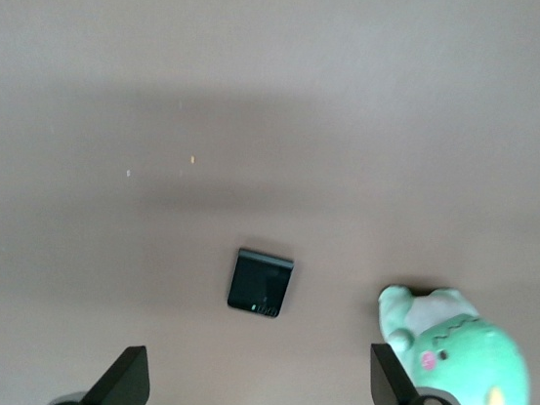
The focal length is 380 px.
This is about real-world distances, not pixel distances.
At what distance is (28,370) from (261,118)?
0.51 m

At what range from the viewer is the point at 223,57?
414mm

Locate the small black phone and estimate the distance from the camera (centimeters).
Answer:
(260,282), 48.2 centimeters

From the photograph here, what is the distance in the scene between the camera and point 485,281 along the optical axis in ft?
1.54

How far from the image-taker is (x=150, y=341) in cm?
53.3

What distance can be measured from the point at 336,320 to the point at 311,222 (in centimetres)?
14.7

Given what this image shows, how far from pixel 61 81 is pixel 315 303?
15.99 inches

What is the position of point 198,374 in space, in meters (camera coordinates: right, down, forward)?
(-0.104, 0.251, 0.545)

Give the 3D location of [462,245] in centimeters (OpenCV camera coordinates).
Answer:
(23.9, 5.3, 45.8)

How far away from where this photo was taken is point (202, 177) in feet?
1.50

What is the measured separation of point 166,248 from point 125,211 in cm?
6.8

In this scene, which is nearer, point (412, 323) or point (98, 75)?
point (412, 323)

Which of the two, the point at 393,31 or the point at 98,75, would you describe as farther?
the point at 98,75

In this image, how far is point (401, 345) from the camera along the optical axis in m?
0.40

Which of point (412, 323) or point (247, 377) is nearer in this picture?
point (412, 323)

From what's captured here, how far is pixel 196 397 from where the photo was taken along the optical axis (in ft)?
1.83

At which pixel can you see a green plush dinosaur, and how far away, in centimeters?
(457, 355), 32.8 centimeters

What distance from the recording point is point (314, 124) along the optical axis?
1.404 ft

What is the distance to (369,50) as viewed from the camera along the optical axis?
40.1cm
